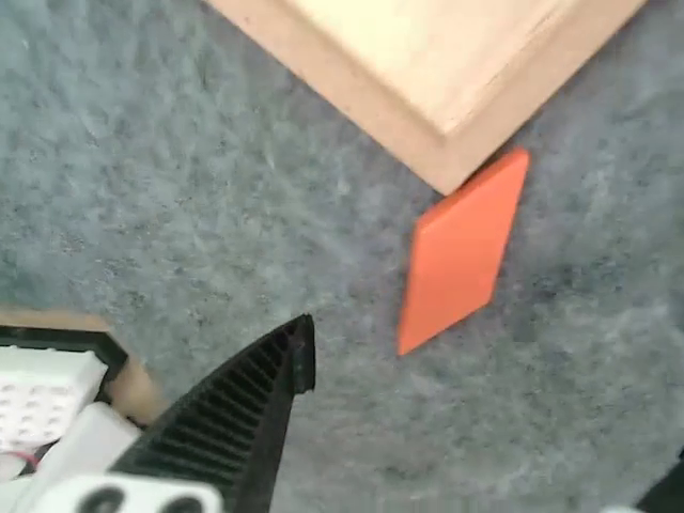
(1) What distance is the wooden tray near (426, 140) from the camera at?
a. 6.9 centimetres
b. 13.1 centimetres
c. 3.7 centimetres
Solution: b
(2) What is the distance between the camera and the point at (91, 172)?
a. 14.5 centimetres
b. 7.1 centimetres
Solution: a
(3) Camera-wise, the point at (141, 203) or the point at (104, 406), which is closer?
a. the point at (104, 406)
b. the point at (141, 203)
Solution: b
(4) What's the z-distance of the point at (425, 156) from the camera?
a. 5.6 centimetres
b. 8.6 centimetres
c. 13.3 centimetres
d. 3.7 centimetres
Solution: c
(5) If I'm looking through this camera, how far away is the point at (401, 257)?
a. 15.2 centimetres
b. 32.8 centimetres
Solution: a
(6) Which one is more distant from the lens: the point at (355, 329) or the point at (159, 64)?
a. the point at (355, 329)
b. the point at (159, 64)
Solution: a
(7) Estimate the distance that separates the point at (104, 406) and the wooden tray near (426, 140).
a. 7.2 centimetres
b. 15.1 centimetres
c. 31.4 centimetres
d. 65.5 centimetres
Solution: b
